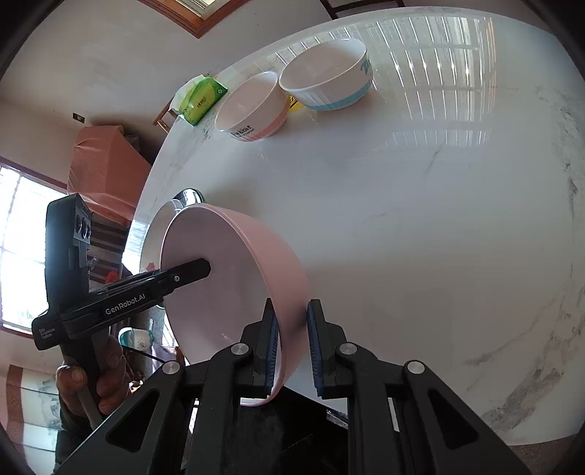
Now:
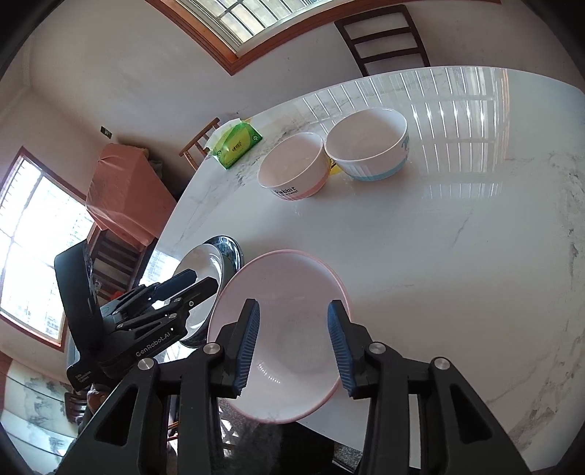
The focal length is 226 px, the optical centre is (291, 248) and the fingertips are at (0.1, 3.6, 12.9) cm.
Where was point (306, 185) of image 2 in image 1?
[263, 122]
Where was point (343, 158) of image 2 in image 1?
[296, 87]
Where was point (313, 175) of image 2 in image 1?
[269, 112]
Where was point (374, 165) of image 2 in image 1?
[332, 91]
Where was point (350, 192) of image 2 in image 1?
[313, 125]
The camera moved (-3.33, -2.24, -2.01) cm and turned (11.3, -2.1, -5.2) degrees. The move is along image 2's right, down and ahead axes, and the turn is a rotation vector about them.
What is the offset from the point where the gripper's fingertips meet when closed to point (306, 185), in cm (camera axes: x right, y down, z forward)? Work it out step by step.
Match in image 1: (263, 122)
Lens distortion: too large to triangulate
Depth ≈ 29.3 cm
Right of the camera ≈ 2.0 cm
Down from the camera ≈ -8.4 cm
From the fingertips = (right, down, depth) - fingertips = (2.0, -8.4, 29.3) - (0.1, 3.6, 12.9) = (1.9, -12.0, 16.4) cm
Is that point where the fingertips would close? no
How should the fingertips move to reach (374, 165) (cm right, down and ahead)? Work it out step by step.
Match in image 1: (332, 91)
Lens distortion: significant, but it mostly cancels in the depth
Without the rotation = (332, 91) rotated by (-11.3, 2.1, 5.2) degrees = (347, 153)
Shift in x = 347 - 374 = -27 px
Pixels from centre = 347 - 291 = 56 px
Depth = (focal length · move right - pixels from centre · move ahead) / shift = (226 · (-3.33) - 56 · (-2.01)) / (-27) = (-752.58 - (-112.56)) / (-27) = -640.02 / (-27) = 23.7 cm
Right of the camera ≈ 9.6 cm
Down from the camera ≈ -9.6 cm
From the fingertips = (right, down, depth) - fingertips = (9.6, -9.6, 23.7) - (0.1, 3.6, 12.9) = (9.5, -13.2, 10.8) cm
Is that point where the fingertips would close? no
